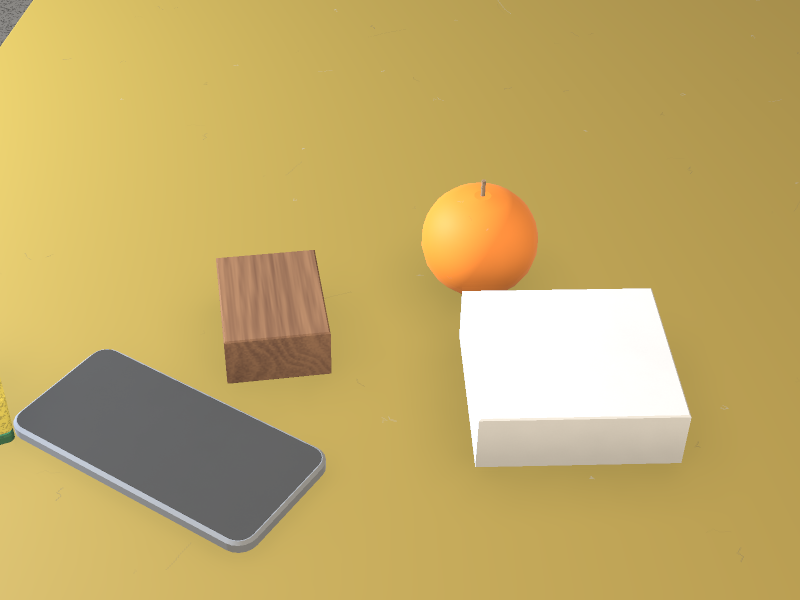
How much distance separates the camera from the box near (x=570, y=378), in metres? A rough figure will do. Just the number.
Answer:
0.66
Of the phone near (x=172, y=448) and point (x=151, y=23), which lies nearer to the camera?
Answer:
phone near (x=172, y=448)
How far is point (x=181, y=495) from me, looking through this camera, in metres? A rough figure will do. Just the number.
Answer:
0.63
